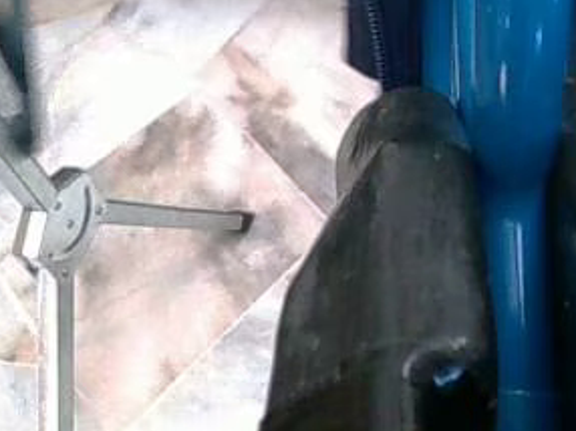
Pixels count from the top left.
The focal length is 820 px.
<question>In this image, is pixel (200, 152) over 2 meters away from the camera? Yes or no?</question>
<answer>No</answer>
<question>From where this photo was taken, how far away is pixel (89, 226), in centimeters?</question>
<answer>About 71.5 centimeters</answer>
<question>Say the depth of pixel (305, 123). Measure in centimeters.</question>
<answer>About 112.6 centimeters</answer>
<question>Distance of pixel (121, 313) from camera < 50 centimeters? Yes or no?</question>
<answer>No</answer>
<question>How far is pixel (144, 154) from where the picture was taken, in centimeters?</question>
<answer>About 112.8 centimeters</answer>
